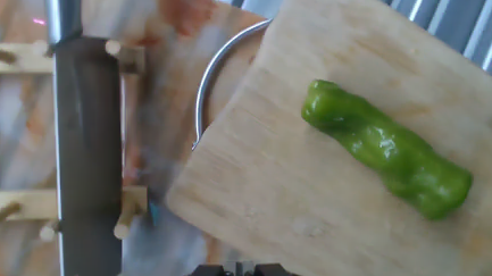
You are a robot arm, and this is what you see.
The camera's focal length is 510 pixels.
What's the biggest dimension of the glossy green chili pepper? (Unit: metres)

0.140

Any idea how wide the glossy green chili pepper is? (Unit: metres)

0.040

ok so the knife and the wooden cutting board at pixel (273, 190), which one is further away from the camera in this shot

wooden cutting board

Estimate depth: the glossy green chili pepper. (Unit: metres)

0.389

